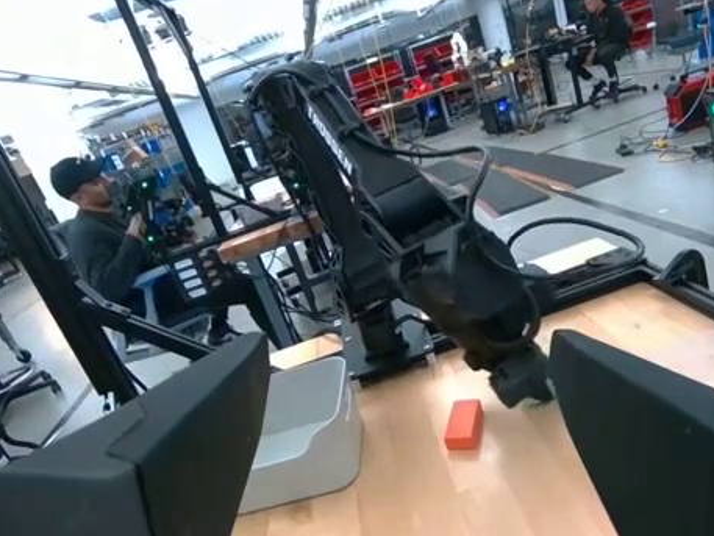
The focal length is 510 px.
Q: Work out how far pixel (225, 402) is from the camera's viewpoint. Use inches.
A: 3.2 in.
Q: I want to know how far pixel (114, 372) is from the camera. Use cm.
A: 67.5 cm.
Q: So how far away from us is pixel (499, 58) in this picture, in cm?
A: 550.7 cm.
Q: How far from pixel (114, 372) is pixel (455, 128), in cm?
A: 574.6 cm.
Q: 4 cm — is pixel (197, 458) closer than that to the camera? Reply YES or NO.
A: NO.
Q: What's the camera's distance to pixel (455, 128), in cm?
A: 593.0 cm.
